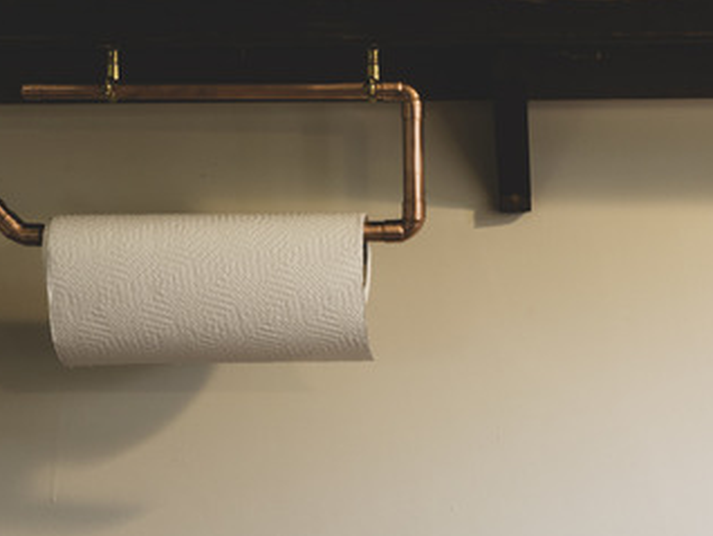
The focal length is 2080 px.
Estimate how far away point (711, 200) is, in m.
1.673
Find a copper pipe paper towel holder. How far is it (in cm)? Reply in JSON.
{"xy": [252, 93], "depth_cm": 157.0}
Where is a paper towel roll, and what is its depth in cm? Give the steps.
Pixel: (207, 288)
Opposite edges: (45, 288), (368, 285)
Size in pixels = sqrt((368 - 45)**2 + (288 - 285)**2) = 323 px
Actual size ~ 23.4 cm
Distance from the camera = focal length * actual size / size in pixels = 2080 * 23.4 / 323 = 150.7 cm
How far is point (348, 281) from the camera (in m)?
1.508
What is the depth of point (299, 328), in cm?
151.0
